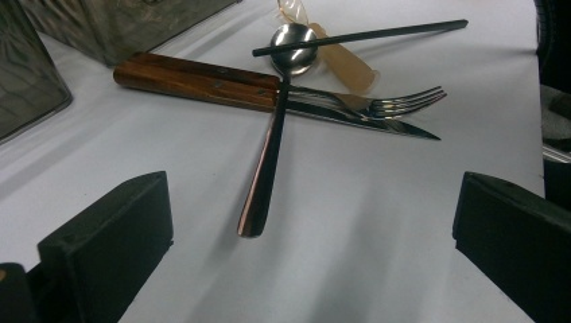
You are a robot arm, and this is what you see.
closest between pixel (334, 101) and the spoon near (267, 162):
spoon near (267, 162)
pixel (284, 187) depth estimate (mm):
153
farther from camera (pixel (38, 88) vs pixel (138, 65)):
pixel (138, 65)
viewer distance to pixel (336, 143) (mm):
176
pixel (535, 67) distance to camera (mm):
258
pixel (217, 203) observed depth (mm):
143
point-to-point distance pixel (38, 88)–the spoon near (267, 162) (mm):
128
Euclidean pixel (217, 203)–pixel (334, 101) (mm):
102
